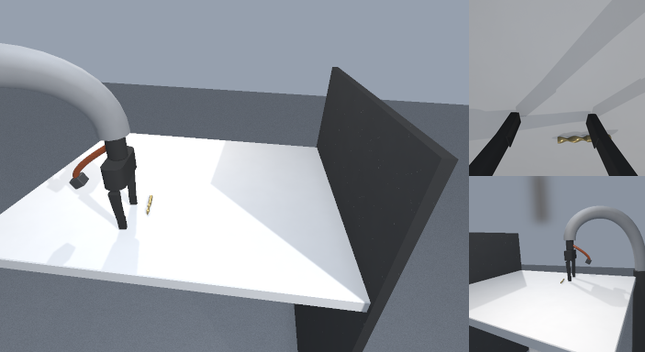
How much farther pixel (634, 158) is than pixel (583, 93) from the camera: 0.07 meters.
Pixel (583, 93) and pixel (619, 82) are 0.04 meters apart.
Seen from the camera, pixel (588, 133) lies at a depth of 0.14 meters.
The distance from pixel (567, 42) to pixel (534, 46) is 0.03 meters.
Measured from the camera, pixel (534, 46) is 0.09 meters away.
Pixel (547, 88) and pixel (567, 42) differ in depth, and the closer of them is pixel (567, 42).
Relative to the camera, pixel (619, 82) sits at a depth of 0.10 meters.
